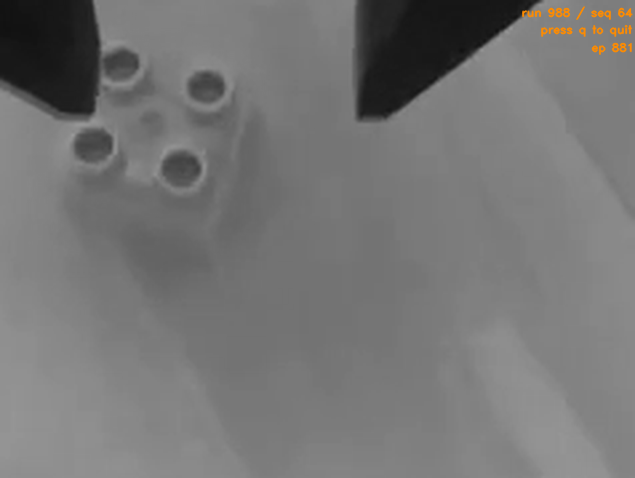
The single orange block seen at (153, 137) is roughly 3.0 cm across.
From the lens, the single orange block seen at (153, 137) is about 16.4 cm away.
